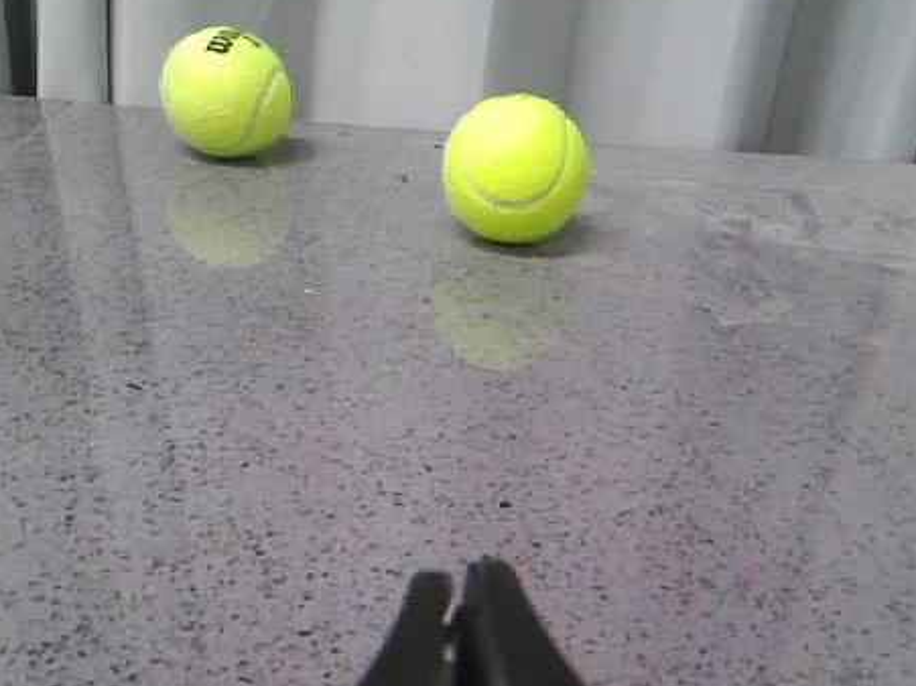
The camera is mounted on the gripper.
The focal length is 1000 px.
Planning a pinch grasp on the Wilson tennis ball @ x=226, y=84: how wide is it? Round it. 7 cm
